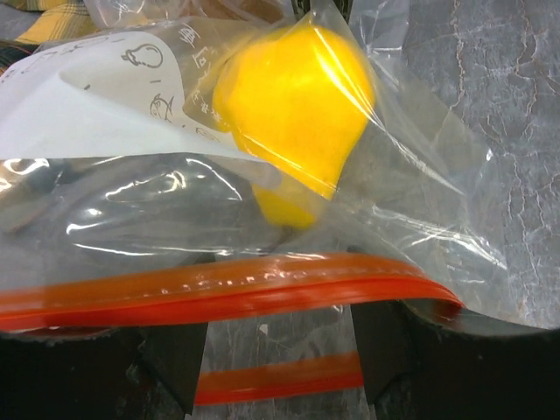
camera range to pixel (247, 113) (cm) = 14
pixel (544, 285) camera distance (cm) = 14
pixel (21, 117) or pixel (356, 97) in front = pixel (21, 117)
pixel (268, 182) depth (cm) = 14
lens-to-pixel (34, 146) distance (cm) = 11
